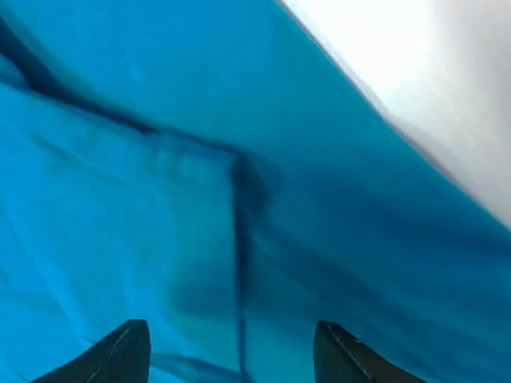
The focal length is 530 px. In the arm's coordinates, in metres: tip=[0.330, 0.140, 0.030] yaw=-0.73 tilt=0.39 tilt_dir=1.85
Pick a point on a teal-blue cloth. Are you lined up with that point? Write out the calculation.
Teal-blue cloth: at (265, 224)
Going straight down, the gripper lands at: (246, 297)
Error right in the image ≈ 0.005 m
Error up in the image ≈ 0.025 m
Image right, in the arm's axes = (cos(yaw), sin(yaw)) = (cos(-0.73), sin(-0.73)) = (0.745, -0.667)
Image up, in the arm's axes = (-sin(yaw), cos(yaw)) = (0.667, 0.745)
Move = error right · image right + error up · image up = 0.005 · (0.745, -0.667) + 0.025 · (0.667, 0.745) = (0.020, 0.015) m
Goal = tip + move = (0.330, 0.140) + (0.020, 0.015) = (0.350, 0.155) m
Length of the move = √(0.020² + 0.015²) = 0.025 m
Lined up (within 0.02 m)? 0.025 ≥ 0.02, so no
